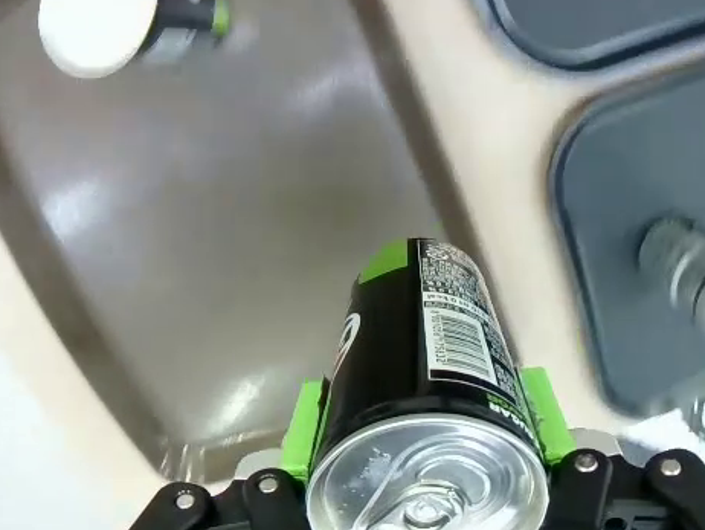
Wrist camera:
Kindly provide the distance between the held can located at (420, 353) and point (48, 307). Report lengths in centimetres.
31.3cm.
What's the depth of the held can located at (420, 353) in this frame (centimetres)?
12.9cm.
Please report the distance between the lens and point (212, 86). Report lengths in centimetres.
30.4cm.
How far is point (40, 349) located from point (173, 72) (centimetres)?
24.1cm.
What is the distance between point (493, 287) and point (113, 382), measured point to point (centimetres)?
27.9cm.
